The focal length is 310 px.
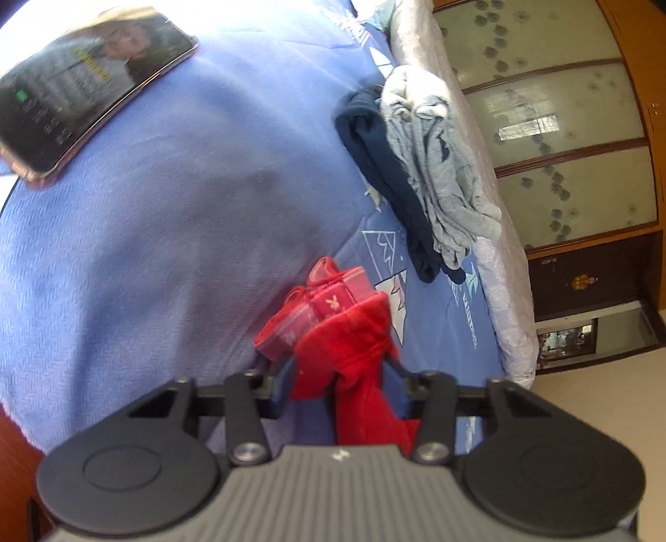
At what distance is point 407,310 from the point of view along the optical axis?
1.332 ft

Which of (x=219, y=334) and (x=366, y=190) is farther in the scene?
(x=366, y=190)

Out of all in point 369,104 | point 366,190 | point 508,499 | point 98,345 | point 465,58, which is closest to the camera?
point 508,499

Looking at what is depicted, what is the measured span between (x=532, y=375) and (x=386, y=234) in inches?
46.23

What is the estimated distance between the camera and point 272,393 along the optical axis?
9.6 centimetres

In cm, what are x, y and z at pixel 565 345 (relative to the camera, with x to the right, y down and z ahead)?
(306.2, 83.0, 342.9)

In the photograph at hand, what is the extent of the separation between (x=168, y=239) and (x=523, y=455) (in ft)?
0.571

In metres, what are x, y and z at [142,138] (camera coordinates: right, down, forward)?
(-0.114, -0.083, 0.134)

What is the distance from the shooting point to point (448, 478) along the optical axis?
0.050m

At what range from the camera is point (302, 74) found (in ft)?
0.939

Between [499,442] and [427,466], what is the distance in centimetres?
1.9

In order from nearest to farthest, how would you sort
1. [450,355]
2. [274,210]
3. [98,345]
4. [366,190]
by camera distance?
[98,345], [274,210], [366,190], [450,355]

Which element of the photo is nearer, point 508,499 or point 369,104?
point 508,499

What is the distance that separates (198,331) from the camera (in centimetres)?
15.3

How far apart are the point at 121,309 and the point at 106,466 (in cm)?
9.7

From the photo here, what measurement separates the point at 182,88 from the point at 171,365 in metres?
0.174

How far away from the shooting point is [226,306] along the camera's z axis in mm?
173

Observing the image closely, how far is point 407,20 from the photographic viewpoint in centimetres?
64.7

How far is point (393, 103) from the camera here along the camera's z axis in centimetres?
31.2

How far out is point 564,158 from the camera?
63.27 inches

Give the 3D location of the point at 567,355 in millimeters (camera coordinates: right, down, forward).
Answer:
(3046, 961, 3349)

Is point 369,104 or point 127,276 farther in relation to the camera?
point 369,104

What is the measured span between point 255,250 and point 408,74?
36.4 cm
